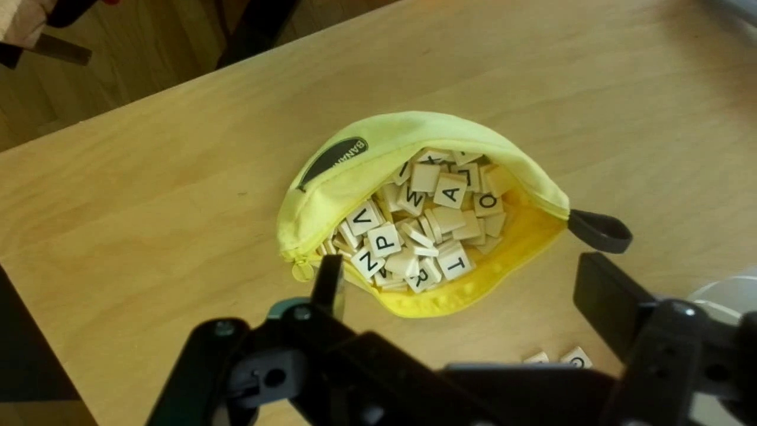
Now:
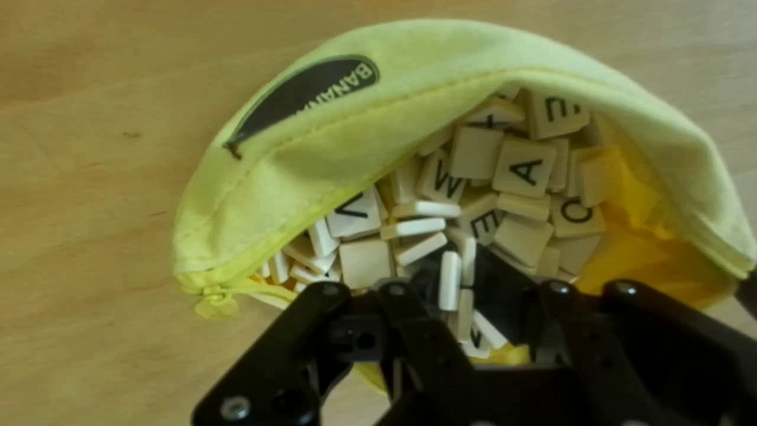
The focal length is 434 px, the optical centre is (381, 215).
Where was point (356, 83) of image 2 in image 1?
[357, 150]
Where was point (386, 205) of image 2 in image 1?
[382, 212]
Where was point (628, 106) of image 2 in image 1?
[481, 148]
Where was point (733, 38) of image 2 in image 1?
[562, 94]
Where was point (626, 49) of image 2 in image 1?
[502, 110]
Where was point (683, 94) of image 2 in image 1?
[542, 128]
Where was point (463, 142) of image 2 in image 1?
[418, 173]
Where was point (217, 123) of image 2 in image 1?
[286, 181]
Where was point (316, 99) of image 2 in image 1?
[337, 161]
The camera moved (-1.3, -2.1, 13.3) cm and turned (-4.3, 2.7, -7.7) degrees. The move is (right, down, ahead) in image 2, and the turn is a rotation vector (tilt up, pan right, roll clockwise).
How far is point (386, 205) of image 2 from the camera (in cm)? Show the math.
Same point in image 1: (382, 212)
Lens distortion: small
With the camera's turn undone = (382, 212) rotated by (4.3, -2.7, 7.7) degrees = (364, 178)
Disparity in y = 178 − 205 = -27 px
Pixels from centre = 178 − 215 = -37 px
Depth = (focal length × move down − pixels from centre × move ahead) / disparity = (434 × (-2.1) − (-37) × 13.3) / (-27) = (-911.4 − (-492.1)) / (-27) = -419.3 / (-27) = 15.5 cm
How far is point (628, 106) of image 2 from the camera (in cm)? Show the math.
Same point in image 1: (481, 148)
Lens distortion: small
With the camera's turn undone = (481, 148) rotated by (4.3, -2.7, 7.7) degrees = (471, 128)
Disparity in x = 471 − 628 = -157 px
Pixels from centre = 471 − 381 = 90 px
Depth = (focal length × move right − pixels from centre × move ahead) / disparity = (434 × (-1.3) − 90 × 13.3) / (-157) = (-564.2 − 1197) / (-157) = -1761.2 / (-157) = 11.2 cm
